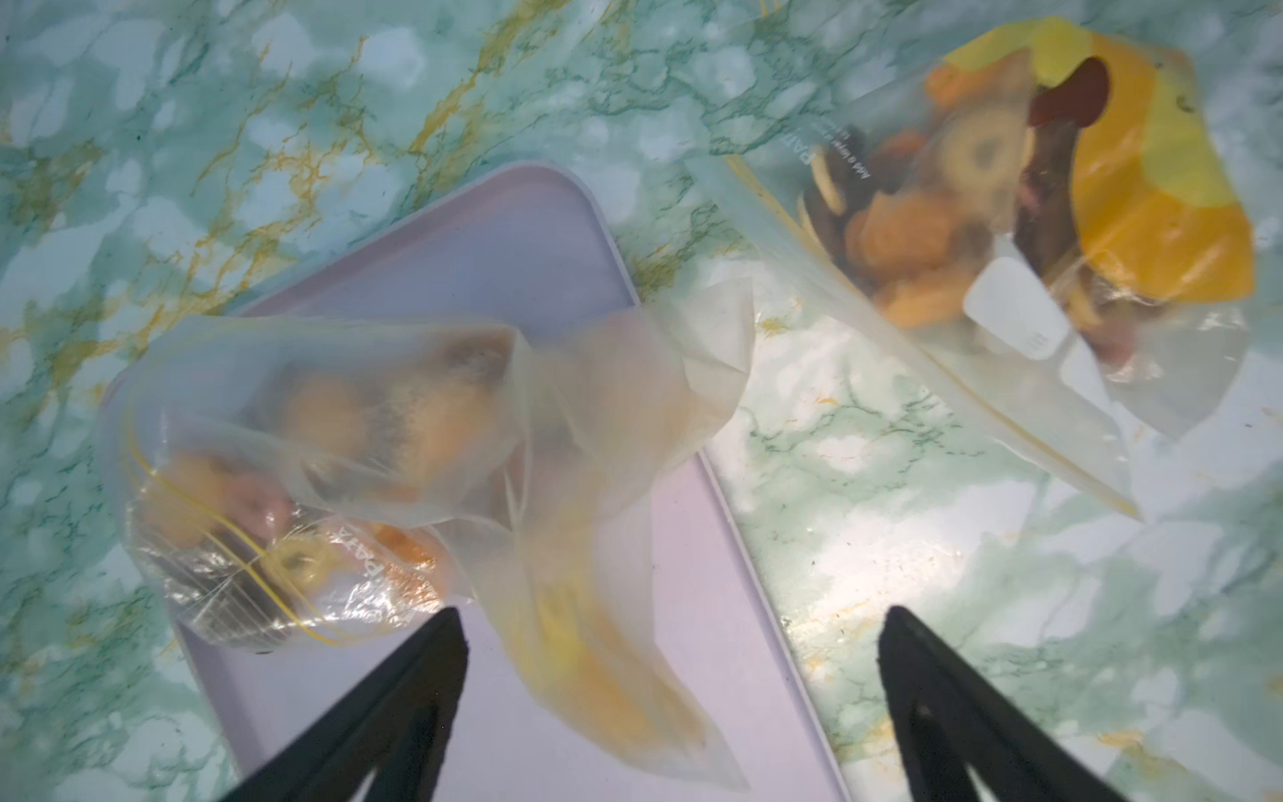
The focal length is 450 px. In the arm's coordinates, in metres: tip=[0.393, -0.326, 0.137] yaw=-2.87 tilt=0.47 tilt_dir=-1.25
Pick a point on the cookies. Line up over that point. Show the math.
Cookies: pixel (305, 556)
Spot straight below the gripper: (669, 489)
Offset right in the image ≈ -0.140 m
Offset up in the image ≈ -0.013 m
Image right, in the arm's axes = (cos(yaw), sin(yaw)) = (cos(-2.87), sin(-2.87)) = (-0.963, -0.268)
Image up, in the arm's axes = (-sin(yaw), cos(yaw)) = (0.268, -0.963)
Move = offset right * image right + offset up * image up = -0.140 * (-0.963, -0.268) + (-0.013) * (0.268, -0.963) = (0.131, 0.050) m
Target = tip + move = (0.393, -0.326) + (0.131, 0.050) = (0.524, -0.276) m
Distance to move = sqrt(0.131^2 + 0.050^2) = 0.140 m
Lined up before moving (within 0.02 m)? 0.140 >= 0.02, so no
